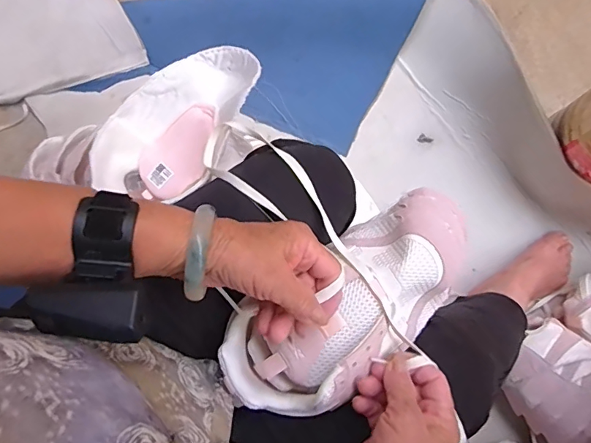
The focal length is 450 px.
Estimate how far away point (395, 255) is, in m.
0.36
